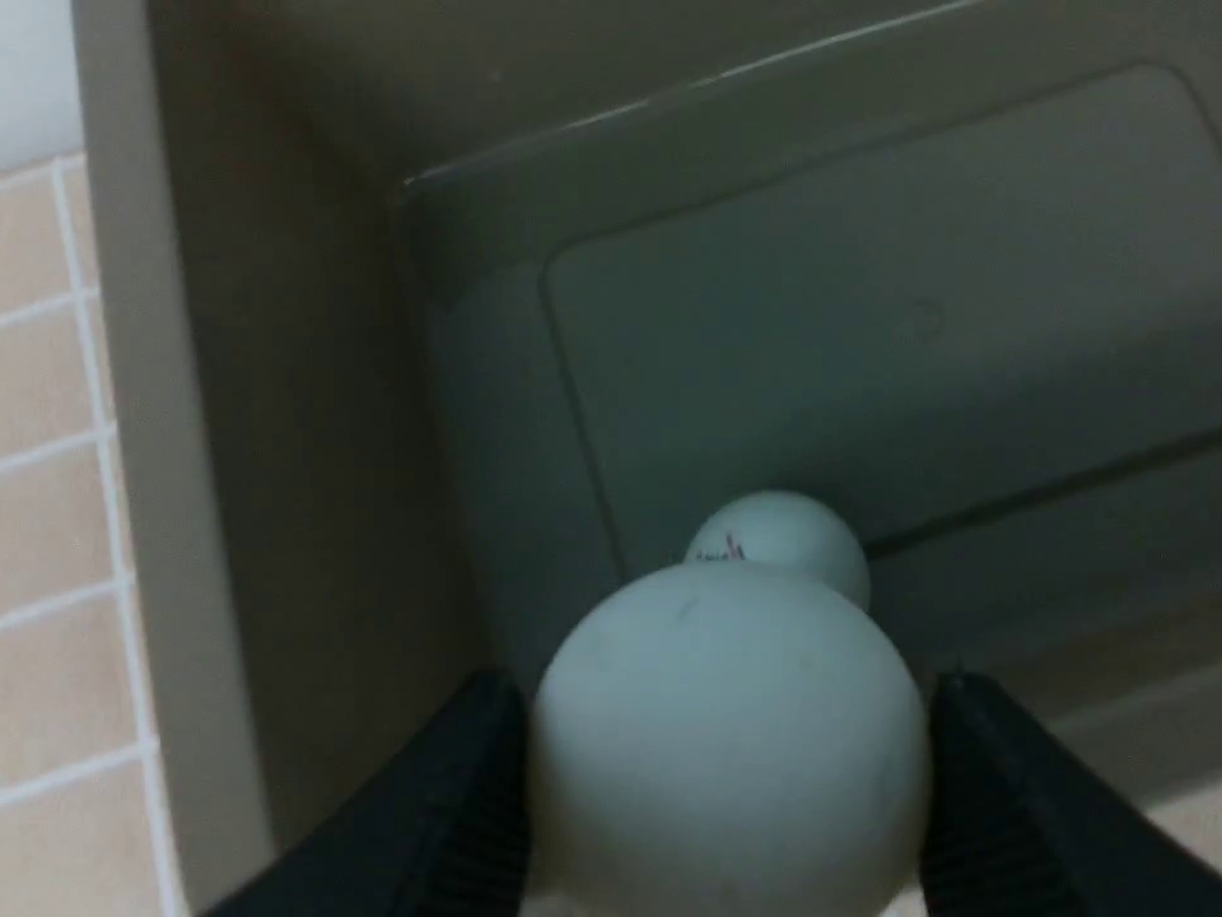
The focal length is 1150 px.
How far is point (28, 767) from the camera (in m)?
0.263
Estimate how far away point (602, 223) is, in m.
0.299
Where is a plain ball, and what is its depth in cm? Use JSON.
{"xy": [731, 755], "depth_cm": 9.8}
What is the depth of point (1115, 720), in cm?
16.6
